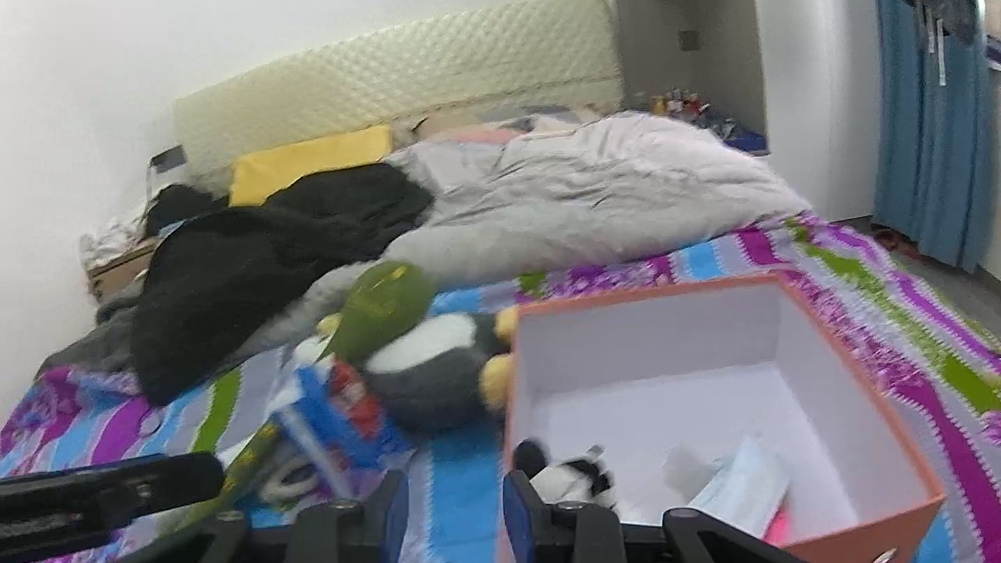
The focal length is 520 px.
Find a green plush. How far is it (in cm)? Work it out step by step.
Location: (389, 298)
Edges: (357, 364), (407, 263)
Span in the image = sqrt((407 - 357)^2 + (364 - 263)^2) = 113 px
Real span: about 12.9 cm
Distance = focal length * real span / span in the image = 520 * 12.9 / 113 = 59.4 cm
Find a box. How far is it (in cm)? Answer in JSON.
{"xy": [640, 373], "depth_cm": 57.6}
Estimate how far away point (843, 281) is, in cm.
62.4
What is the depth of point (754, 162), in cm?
103.8
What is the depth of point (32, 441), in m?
0.753
